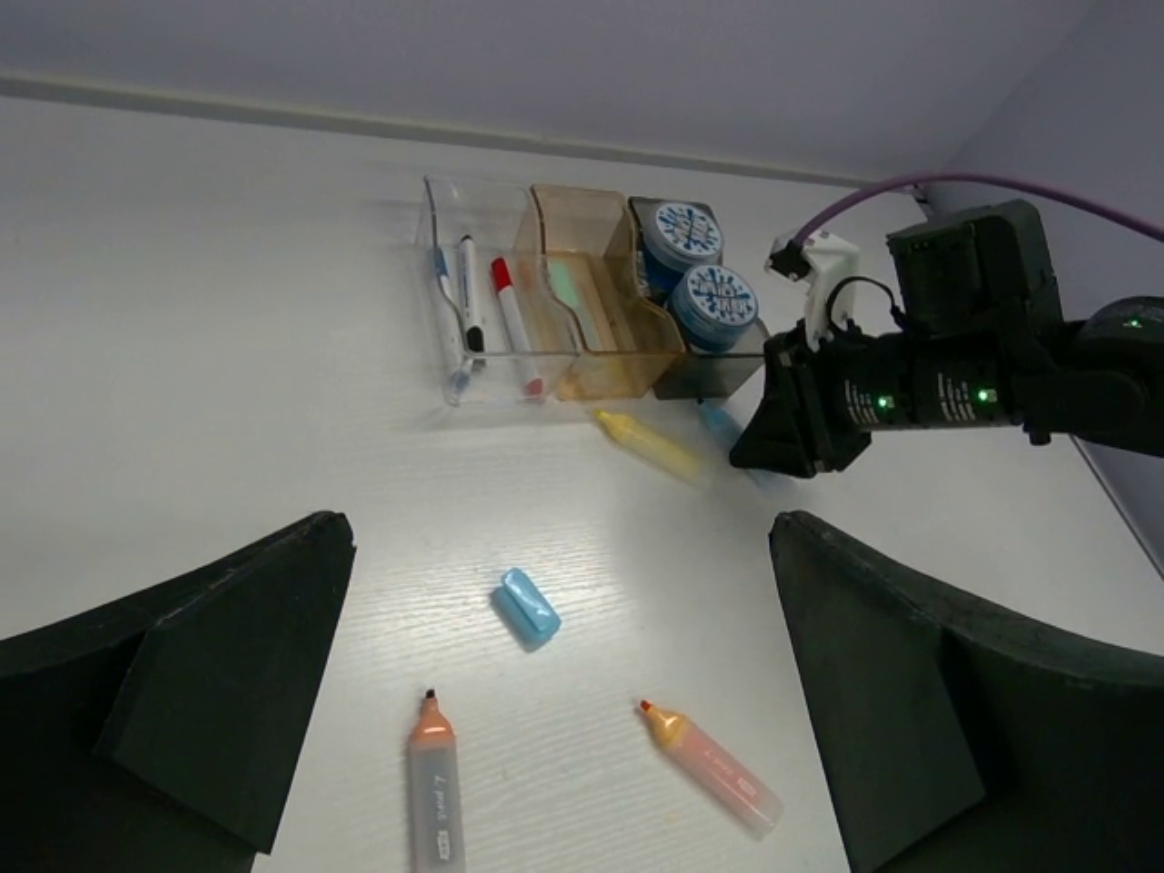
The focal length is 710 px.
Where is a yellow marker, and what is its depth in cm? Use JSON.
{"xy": [628, 431], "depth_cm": 51.6}
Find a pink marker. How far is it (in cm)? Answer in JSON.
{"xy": [697, 753], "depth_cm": 41.7}
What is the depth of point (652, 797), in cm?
40.3
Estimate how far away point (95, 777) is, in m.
0.075
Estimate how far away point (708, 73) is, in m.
0.694
